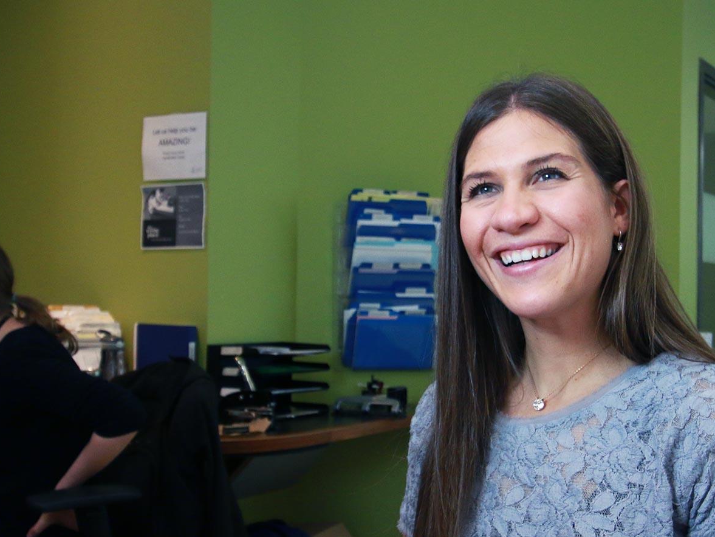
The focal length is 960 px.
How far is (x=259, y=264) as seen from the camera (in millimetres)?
3616

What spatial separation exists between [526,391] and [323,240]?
258 cm

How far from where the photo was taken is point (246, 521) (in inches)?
140

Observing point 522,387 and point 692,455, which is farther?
point 522,387

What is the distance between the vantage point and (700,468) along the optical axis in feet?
3.48

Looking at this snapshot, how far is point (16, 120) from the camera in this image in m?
3.91

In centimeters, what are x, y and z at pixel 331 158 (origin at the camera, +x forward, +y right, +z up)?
(388, -10, 44)

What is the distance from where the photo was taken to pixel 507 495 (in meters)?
1.21

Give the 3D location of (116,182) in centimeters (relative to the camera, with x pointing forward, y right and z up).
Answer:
(362, -92, 33)

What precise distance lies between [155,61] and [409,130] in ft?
3.52

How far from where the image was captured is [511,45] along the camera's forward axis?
392cm

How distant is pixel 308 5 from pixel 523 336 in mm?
2769

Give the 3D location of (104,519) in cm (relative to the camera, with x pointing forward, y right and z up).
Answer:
(221, -59, -59)

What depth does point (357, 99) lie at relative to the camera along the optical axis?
3.92 m

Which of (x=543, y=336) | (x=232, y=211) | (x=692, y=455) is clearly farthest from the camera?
(x=232, y=211)

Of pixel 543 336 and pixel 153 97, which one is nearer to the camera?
pixel 543 336

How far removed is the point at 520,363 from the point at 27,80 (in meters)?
3.12

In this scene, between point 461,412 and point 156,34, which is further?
point 156,34

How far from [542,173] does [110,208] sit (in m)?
2.72

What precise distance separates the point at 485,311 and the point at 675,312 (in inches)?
10.5

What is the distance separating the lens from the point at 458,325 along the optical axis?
135cm

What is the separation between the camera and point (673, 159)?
12.4 feet

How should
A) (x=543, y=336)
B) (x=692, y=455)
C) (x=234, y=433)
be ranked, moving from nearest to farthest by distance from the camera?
1. (x=692, y=455)
2. (x=543, y=336)
3. (x=234, y=433)
